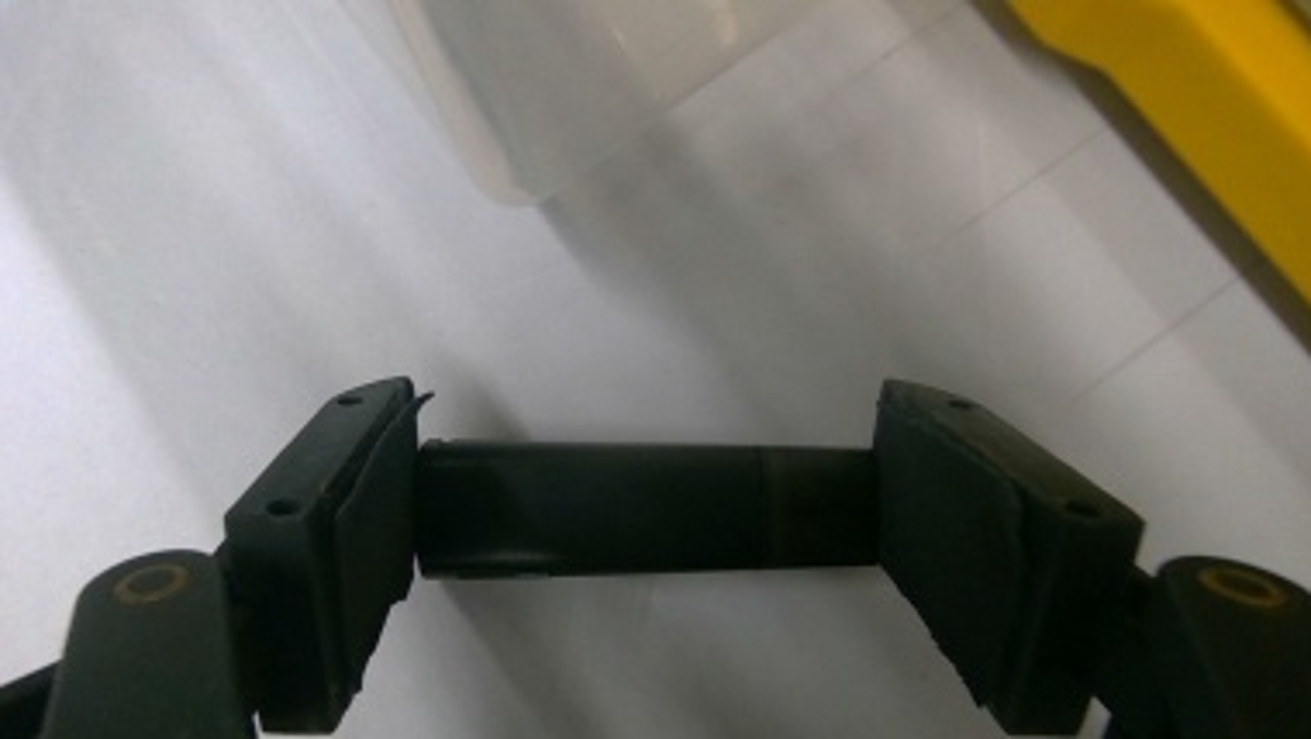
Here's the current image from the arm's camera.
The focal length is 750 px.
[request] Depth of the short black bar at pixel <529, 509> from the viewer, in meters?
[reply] Approximately 0.089 m
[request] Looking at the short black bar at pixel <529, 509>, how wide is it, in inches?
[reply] Approximately 0.6 in
